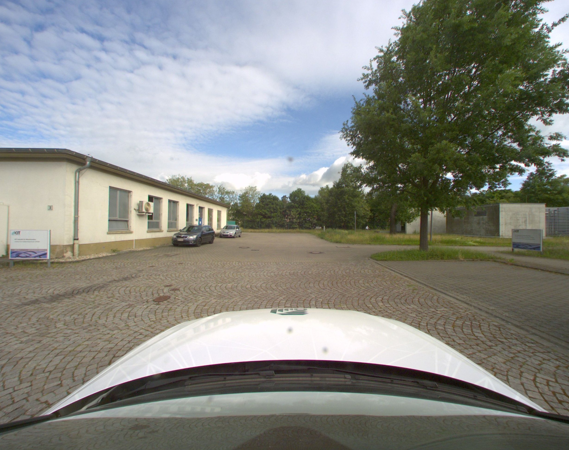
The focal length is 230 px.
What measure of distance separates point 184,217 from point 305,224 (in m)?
41.2

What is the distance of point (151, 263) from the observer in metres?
8.41

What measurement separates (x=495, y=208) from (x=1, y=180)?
3920cm

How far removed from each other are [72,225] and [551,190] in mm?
65779

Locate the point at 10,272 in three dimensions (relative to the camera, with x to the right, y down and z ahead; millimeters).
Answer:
(-8460, 1449, 6994)

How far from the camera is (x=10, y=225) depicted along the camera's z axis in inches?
358

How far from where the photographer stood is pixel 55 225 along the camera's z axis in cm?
908

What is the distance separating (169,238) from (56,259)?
823cm

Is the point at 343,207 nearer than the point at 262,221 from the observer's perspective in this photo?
Yes

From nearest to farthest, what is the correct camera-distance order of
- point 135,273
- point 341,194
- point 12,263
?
point 135,273 < point 12,263 < point 341,194

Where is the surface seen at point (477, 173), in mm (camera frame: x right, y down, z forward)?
(8193, -2157, 9505)

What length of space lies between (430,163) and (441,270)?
344 cm

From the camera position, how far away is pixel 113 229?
11728 mm

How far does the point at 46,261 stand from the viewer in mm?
8580

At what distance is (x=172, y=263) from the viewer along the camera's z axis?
8.62m

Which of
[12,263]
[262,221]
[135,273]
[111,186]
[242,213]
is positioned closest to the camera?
[135,273]

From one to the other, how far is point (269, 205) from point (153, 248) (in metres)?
45.4

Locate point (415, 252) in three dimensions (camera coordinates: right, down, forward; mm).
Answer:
(5695, 1176, 9784)

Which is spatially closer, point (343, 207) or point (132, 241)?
point (132, 241)

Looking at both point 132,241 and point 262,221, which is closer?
point 132,241

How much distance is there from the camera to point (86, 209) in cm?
999

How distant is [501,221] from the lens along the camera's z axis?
81.7 feet

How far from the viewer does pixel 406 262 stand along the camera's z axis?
28.9ft
